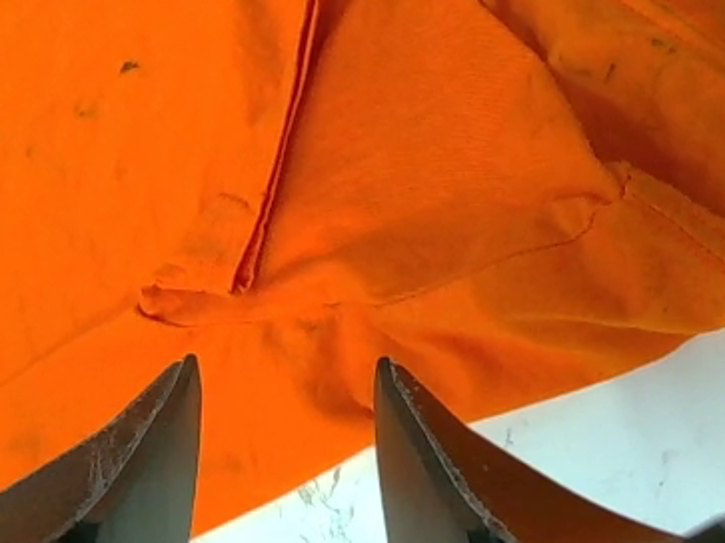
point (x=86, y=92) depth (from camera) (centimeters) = 37
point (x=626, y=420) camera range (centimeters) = 23
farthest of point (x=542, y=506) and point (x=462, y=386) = point (x=462, y=386)
